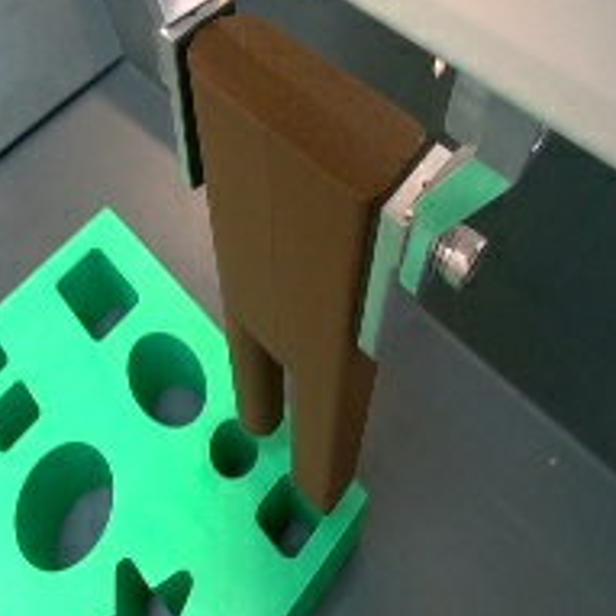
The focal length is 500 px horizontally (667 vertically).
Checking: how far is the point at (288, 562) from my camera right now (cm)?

24.2 centimetres

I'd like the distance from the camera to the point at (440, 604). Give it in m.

0.279 metres

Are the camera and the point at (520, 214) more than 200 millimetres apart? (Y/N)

Y

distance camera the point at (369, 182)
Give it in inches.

4.5 inches

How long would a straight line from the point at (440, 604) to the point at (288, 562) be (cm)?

9.5 centimetres

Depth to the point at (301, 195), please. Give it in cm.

12.5 centimetres

